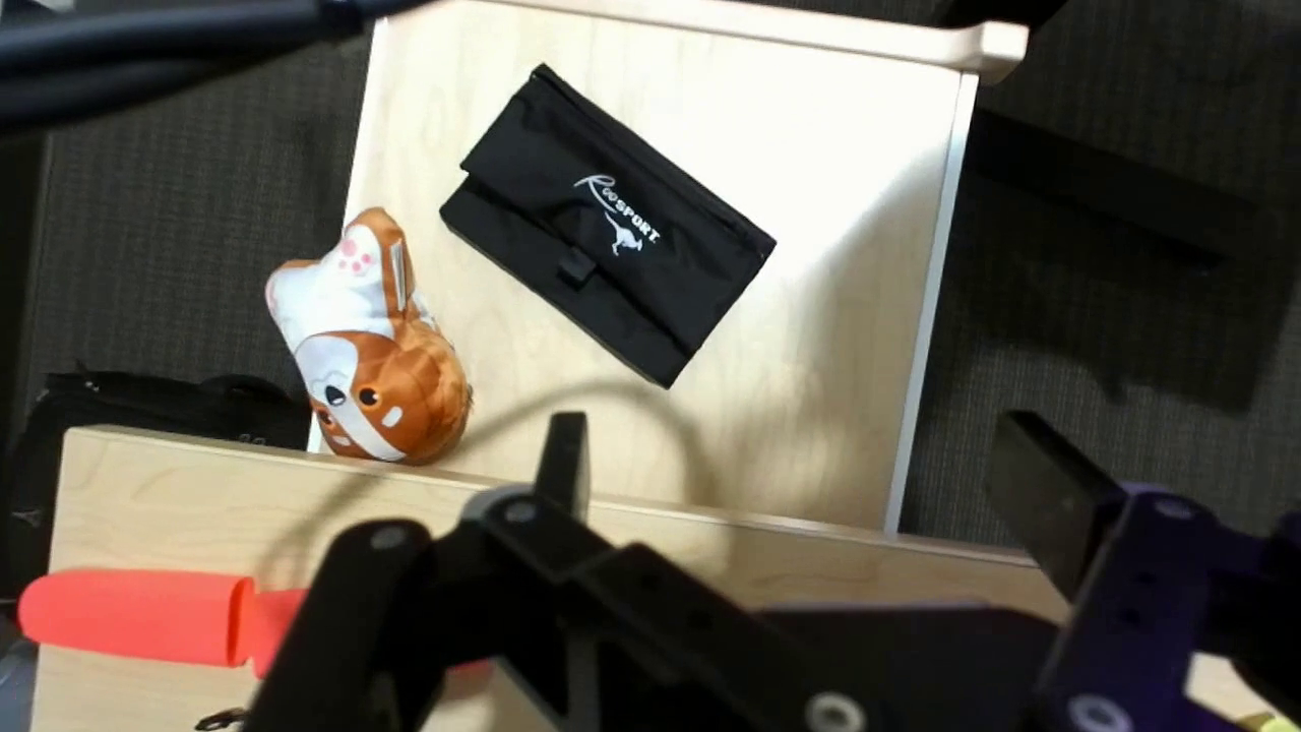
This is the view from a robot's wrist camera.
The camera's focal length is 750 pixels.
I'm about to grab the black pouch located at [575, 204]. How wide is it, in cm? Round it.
10 centimetres

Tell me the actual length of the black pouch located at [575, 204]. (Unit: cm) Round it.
16 centimetres

